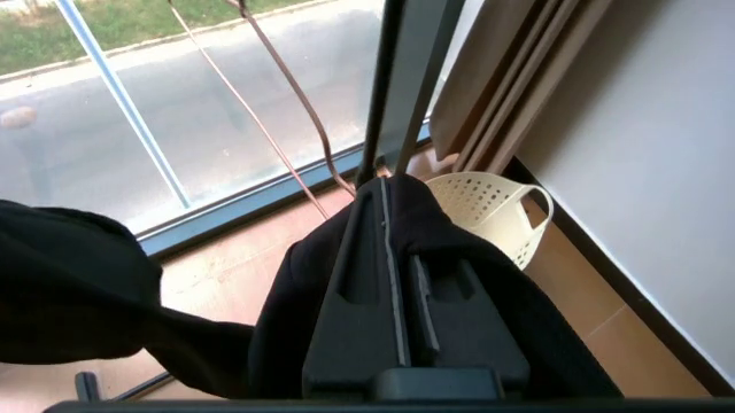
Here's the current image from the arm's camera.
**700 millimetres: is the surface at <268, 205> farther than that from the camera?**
Yes.

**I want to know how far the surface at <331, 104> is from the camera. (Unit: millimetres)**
1319 millimetres.

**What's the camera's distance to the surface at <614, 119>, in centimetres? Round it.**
105 centimetres.

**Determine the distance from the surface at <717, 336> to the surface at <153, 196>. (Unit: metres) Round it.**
1.76 metres.

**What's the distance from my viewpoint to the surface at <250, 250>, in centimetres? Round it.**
130 centimetres.

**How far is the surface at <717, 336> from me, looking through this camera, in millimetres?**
1049 millimetres.

